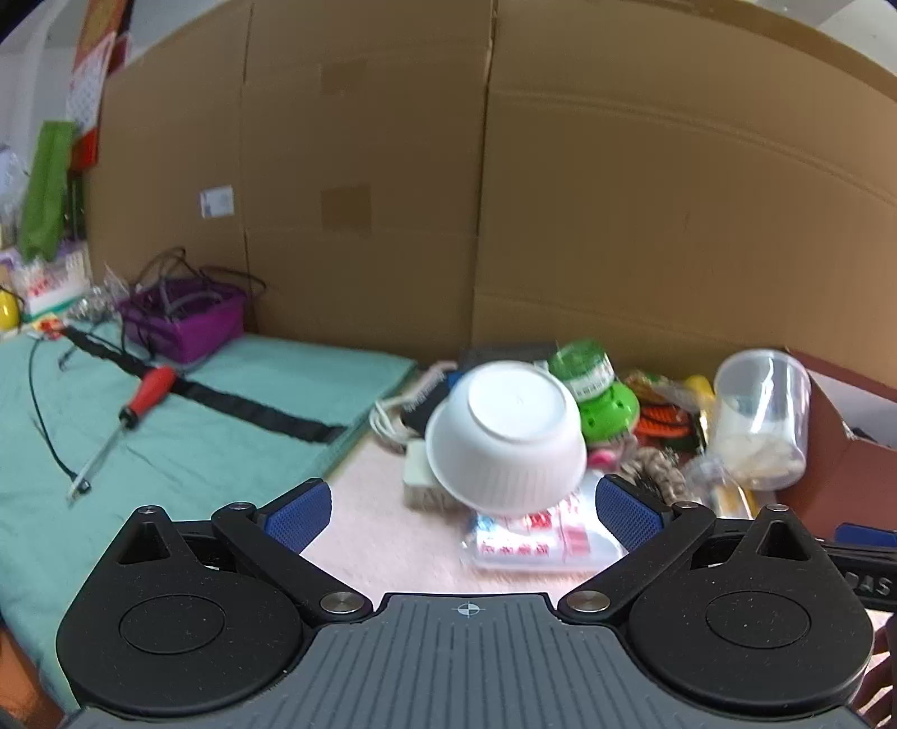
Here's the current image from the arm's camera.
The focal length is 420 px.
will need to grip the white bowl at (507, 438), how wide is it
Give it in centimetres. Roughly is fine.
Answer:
11 cm
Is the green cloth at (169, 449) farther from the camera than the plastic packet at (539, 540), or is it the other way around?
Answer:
the green cloth
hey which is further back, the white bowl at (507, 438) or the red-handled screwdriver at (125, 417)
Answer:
the red-handled screwdriver
